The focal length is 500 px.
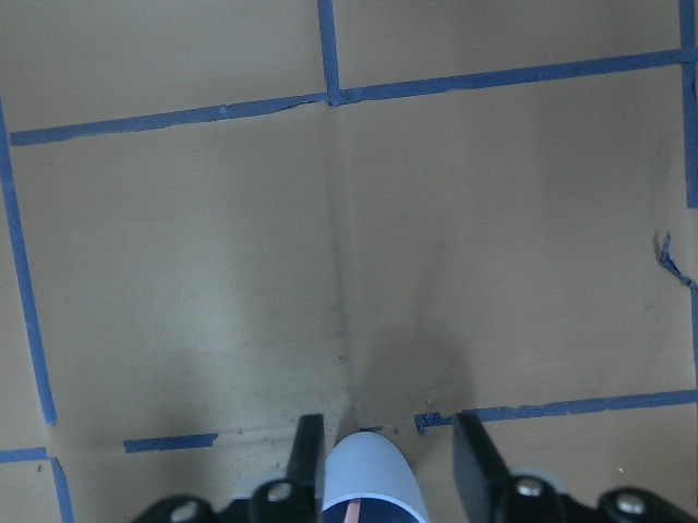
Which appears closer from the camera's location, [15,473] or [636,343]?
[636,343]

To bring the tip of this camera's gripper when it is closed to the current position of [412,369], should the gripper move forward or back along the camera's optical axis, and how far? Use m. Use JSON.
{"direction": "forward", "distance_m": 0.208}

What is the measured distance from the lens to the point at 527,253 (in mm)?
355

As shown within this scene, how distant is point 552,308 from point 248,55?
0.279 metres

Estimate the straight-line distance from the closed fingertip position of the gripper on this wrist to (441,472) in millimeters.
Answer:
232

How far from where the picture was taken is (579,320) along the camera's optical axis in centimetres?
35.9

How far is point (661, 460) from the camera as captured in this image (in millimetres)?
367

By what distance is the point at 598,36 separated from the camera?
0.339 meters

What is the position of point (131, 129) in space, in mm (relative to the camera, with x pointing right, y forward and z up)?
(-160, 358, 92)

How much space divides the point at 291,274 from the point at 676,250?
271 millimetres

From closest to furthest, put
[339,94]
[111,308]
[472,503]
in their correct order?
[472,503] < [339,94] < [111,308]

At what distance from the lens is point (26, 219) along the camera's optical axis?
1.209 ft

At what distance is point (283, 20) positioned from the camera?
346 millimetres

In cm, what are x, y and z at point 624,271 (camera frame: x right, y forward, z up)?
(18.9, 35.4, -1.0)

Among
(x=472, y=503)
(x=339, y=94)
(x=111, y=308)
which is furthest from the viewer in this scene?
(x=111, y=308)

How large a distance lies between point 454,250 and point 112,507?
328mm

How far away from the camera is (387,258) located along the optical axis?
14.18 inches

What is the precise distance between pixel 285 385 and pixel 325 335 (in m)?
0.049

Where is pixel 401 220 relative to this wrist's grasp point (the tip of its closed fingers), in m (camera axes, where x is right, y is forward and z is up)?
(0.022, 0.197, 0.087)

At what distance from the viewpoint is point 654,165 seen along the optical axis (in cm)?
34.5

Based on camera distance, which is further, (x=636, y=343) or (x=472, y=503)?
(x=636, y=343)

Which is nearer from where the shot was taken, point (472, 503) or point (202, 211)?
point (472, 503)

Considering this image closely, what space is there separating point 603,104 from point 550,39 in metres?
0.057

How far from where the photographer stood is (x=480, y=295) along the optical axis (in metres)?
0.360

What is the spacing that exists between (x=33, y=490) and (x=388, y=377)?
0.293 m

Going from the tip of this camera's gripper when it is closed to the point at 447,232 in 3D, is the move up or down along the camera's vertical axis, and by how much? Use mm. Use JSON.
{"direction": "up", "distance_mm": 78}

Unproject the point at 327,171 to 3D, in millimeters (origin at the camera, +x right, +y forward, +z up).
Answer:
(-20, 356, 61)
